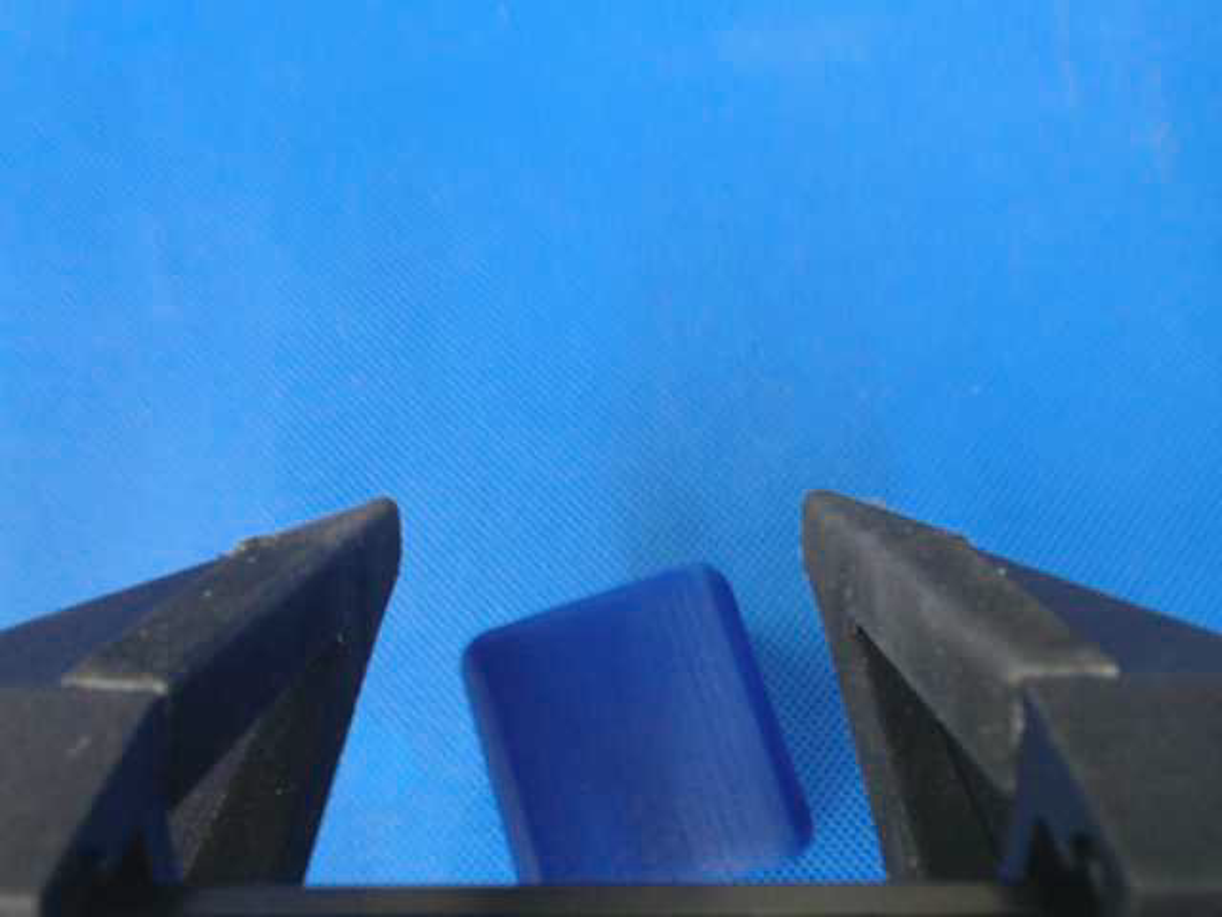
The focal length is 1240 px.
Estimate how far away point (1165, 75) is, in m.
0.225
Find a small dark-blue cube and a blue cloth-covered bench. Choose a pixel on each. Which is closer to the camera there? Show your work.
Small dark-blue cube: pixel (634, 723), depth: about 16.2 cm
Blue cloth-covered bench: pixel (573, 249), depth: about 22.9 cm
Comparison: 16.2 < 22.9
Answer: small dark-blue cube
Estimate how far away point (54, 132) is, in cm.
25.0
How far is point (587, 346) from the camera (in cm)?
22.3
